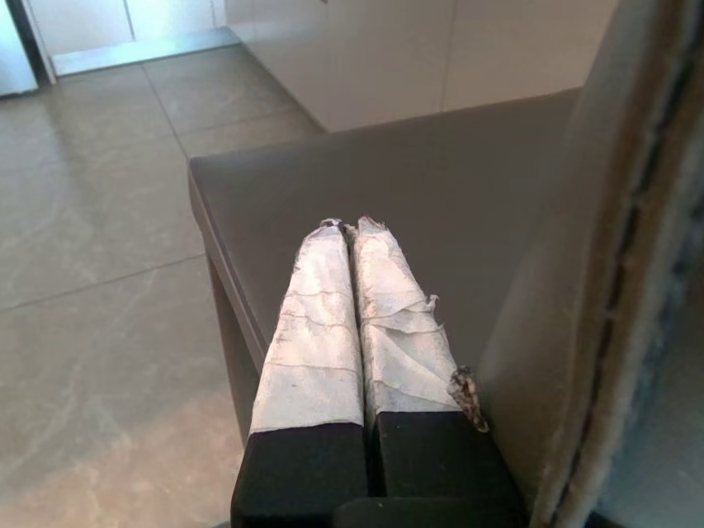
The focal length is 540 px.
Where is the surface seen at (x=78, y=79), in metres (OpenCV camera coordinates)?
(-1.049, -0.709, 1.960)

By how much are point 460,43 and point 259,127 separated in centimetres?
95.5

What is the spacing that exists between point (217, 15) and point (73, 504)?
1893 millimetres

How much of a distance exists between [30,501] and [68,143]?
3.871 feet

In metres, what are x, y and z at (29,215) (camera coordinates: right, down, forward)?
(-0.846, -0.127, 1.322)

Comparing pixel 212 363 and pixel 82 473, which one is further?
pixel 212 363

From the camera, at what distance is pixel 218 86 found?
1916 mm

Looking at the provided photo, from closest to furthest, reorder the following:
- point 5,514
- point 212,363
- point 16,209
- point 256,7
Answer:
point 5,514 < point 212,363 < point 16,209 < point 256,7

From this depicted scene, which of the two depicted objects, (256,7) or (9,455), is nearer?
(9,455)

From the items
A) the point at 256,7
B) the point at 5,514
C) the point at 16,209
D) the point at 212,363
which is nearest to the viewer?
the point at 5,514

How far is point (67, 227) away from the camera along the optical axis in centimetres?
129.1

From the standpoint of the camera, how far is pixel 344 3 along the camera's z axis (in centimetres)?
117.0

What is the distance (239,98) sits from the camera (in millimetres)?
1837

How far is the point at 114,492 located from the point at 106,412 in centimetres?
15.5

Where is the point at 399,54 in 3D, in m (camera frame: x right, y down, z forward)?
(0.087, -0.395, 1.025)

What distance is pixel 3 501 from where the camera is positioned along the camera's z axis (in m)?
0.776

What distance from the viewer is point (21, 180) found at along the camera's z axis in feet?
4.745

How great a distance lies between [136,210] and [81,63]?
1006mm

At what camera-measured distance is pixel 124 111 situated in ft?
5.800

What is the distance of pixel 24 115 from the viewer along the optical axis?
1.740m

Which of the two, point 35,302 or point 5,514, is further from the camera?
point 35,302

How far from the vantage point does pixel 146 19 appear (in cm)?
197.8

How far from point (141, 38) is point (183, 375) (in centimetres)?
158.4
